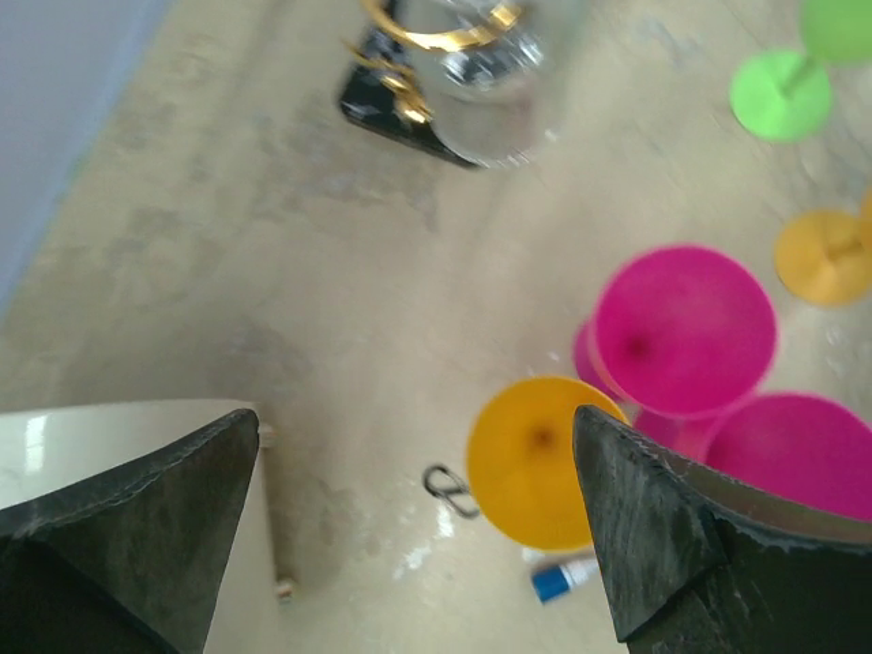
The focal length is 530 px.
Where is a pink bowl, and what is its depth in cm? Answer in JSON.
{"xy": [683, 326], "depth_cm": 31.1}
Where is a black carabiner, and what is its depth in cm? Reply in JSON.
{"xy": [443, 491], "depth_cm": 41.9}
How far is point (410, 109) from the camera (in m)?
0.434
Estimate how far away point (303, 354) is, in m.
0.447
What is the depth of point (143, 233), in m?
0.479
